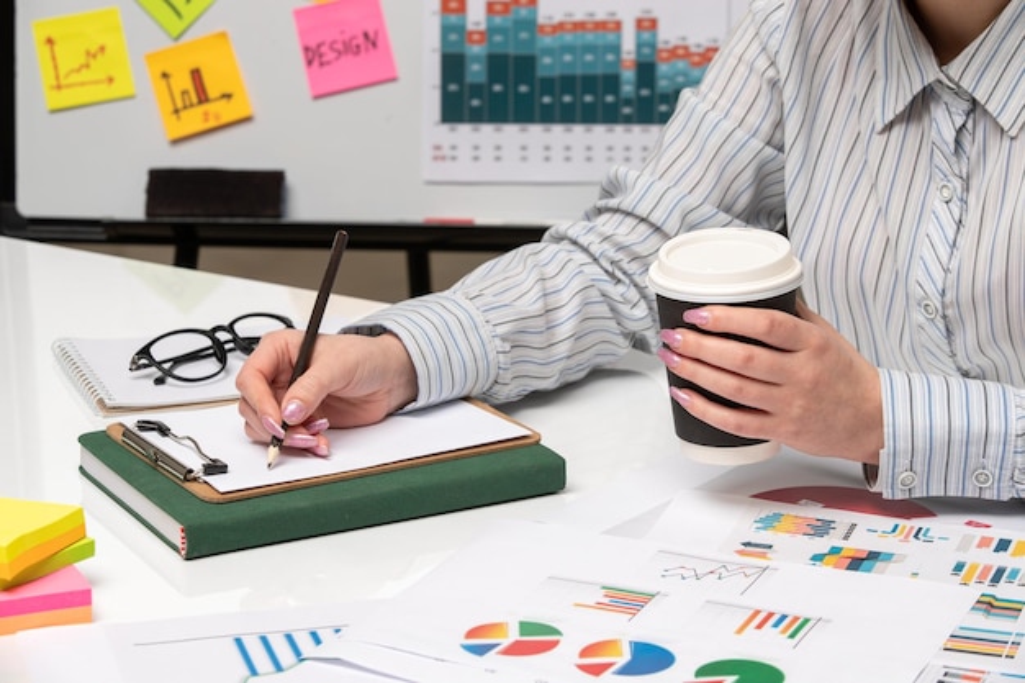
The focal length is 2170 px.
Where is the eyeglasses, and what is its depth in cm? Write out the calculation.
Position in the image: (203, 348)
Opposite edges: (130, 370), (290, 321)
Span in the image = √((290 - 130)² + (370 - 321)²) = 167 px
Real span ≈ 11.7 cm
Depth = focal length · real span / span in the image = 2170 · 11.7 / 167 = 152.0 cm
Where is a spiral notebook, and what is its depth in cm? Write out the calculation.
Position in the image: (133, 387)
Opposite edges: (58, 362), (238, 397)
Span in the image = √((238 - 58)² + (397 - 362)²) = 183 px
Real span ≈ 12.2 cm
Depth = focal length · real span / span in the image = 2170 · 12.2 / 183 = 144.7 cm
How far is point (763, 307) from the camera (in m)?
1.177
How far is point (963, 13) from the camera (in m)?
1.397
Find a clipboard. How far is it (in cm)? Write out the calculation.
Position in the image: (300, 483)
Opposite edges: (120, 444), (539, 441)
Span in the image = √((539 - 120)² + (444 - 441)²) = 419 px
Real span ≈ 23.2 cm
Depth = focal length · real span / span in the image = 2170 · 23.2 / 419 = 120.2 cm
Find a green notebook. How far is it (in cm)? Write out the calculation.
Position in the image: (315, 500)
Opposite edges: (85, 477), (564, 483)
Span in the image = √((564 - 85)² + (483 - 477)²) = 479 px
Real span ≈ 26.7 cm
Depth = focal length · real span / span in the image = 2170 · 26.7 / 479 = 121.0 cm
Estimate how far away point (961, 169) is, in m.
1.387
